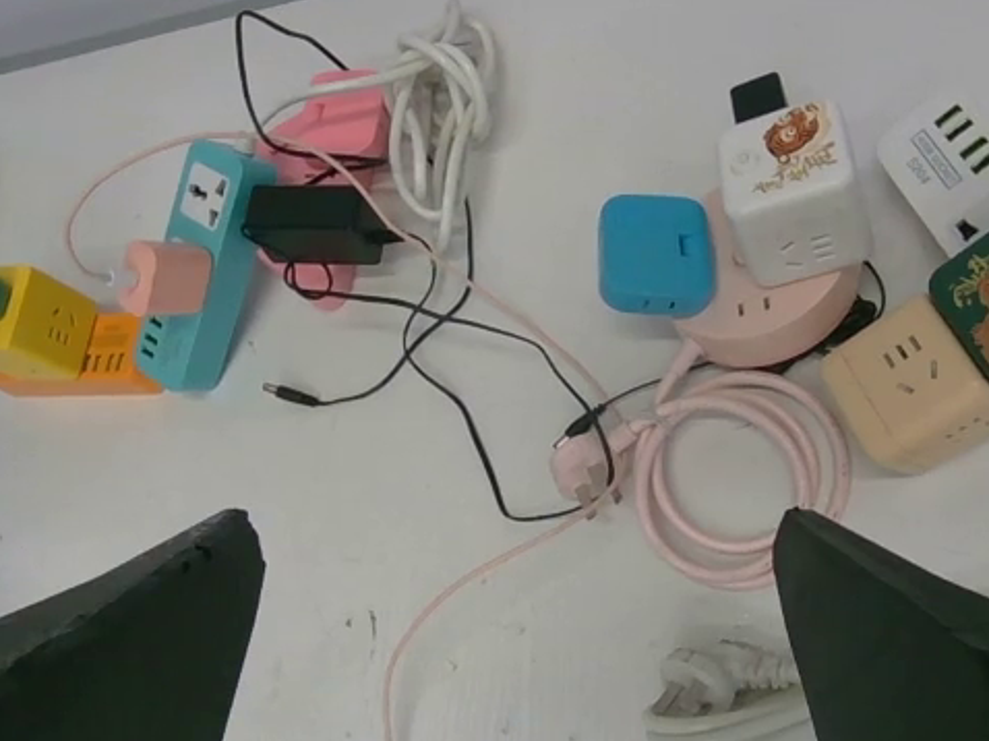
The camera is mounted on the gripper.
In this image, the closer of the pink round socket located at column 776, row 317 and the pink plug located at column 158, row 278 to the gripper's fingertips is the pink round socket.
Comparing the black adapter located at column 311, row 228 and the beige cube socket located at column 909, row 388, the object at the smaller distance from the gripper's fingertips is the beige cube socket.
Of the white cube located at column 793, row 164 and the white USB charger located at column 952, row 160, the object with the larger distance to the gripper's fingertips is the white USB charger.
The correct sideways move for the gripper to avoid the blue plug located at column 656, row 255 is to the left.
